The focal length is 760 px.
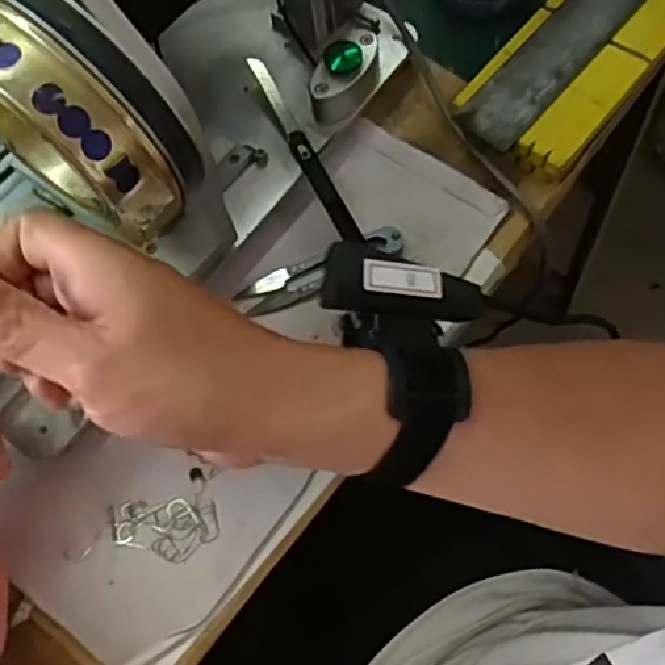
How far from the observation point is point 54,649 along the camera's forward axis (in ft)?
1.260

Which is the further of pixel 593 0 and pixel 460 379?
pixel 593 0

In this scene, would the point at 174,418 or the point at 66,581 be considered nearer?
the point at 174,418

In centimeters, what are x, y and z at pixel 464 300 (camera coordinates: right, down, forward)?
(5.9, -1.5, 33.4)

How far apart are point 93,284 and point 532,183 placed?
28.0 cm

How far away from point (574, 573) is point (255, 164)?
335 millimetres

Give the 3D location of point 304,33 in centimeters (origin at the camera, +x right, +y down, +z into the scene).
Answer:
(-1.7, -18.8, 46.9)

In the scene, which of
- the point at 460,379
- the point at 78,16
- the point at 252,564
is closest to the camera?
the point at 78,16

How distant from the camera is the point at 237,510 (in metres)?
0.397

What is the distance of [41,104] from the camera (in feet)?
0.913

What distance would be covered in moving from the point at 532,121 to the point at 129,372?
0.951ft

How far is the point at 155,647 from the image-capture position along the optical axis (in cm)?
37.7

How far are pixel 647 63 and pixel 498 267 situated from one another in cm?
16.1

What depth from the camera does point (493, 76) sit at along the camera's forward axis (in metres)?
0.458

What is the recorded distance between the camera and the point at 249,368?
28.1 centimetres

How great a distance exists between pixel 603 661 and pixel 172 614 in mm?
214

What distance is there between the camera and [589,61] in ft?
1.495

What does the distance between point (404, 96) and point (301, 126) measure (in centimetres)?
8.0

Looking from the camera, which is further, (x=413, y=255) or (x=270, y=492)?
(x=413, y=255)

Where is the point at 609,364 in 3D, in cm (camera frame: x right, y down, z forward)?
(13.9, 1.6, 37.6)

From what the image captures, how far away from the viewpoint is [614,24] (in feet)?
1.511

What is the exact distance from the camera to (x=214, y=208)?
1.345ft

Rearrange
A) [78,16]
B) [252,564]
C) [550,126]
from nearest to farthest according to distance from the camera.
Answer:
[78,16] → [252,564] → [550,126]
